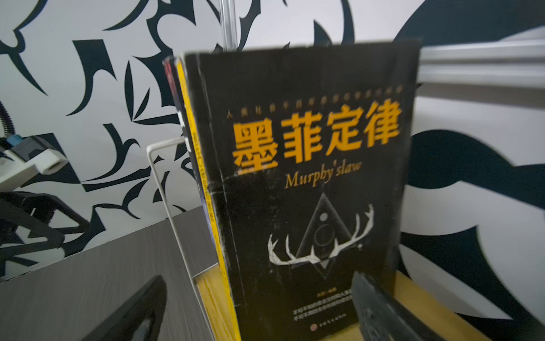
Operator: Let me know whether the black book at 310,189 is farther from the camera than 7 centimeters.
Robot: yep
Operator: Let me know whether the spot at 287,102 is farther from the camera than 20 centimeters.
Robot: nope
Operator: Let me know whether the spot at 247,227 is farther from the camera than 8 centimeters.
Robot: yep
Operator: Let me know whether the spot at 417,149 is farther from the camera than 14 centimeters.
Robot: yep
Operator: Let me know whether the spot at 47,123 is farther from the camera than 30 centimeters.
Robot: yep
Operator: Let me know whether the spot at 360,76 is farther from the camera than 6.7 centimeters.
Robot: yep
